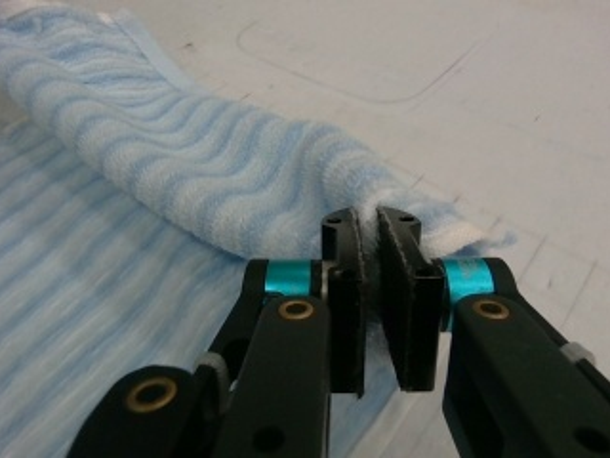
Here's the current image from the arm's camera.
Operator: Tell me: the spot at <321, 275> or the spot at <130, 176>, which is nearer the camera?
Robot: the spot at <321, 275>
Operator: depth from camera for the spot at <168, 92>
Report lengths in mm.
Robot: 229 mm
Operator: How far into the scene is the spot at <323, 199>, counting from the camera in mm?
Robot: 154 mm
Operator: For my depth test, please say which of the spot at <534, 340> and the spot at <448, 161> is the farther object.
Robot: the spot at <448, 161>
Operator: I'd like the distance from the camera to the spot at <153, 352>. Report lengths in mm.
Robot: 148 mm
